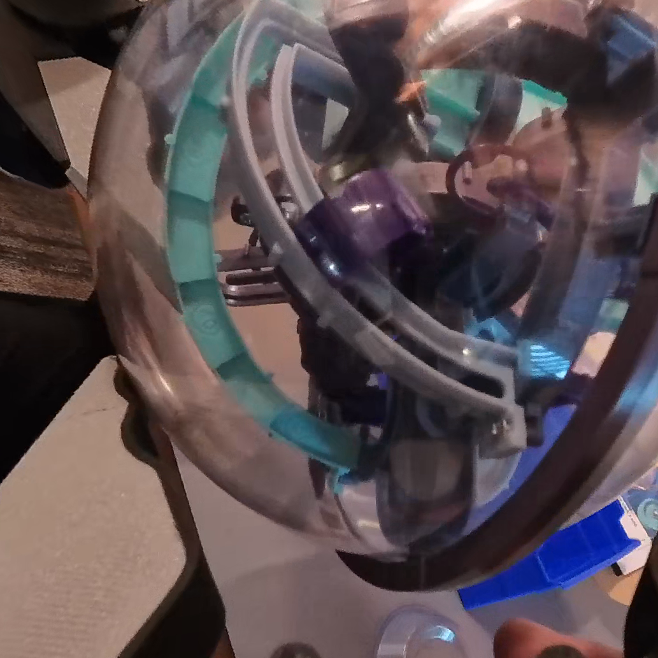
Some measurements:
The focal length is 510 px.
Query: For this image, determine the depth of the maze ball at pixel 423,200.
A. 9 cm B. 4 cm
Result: A
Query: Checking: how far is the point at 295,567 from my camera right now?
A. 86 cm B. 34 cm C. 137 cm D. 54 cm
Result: B
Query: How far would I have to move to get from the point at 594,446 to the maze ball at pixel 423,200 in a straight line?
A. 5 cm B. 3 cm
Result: A
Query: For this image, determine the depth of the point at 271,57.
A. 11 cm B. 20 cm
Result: A
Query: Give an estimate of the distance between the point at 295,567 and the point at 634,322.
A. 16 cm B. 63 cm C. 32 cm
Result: C
